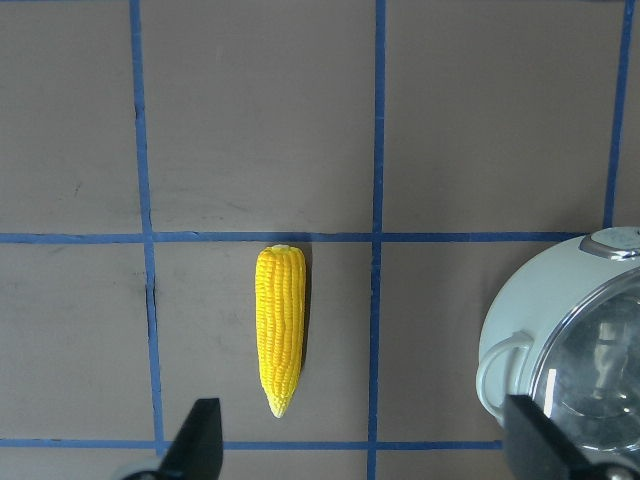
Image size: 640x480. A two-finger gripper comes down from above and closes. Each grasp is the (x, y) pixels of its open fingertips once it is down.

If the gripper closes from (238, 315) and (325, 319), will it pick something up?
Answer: Yes

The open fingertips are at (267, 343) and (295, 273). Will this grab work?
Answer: No

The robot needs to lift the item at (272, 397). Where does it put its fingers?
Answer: [[249, 330], [312, 331]]

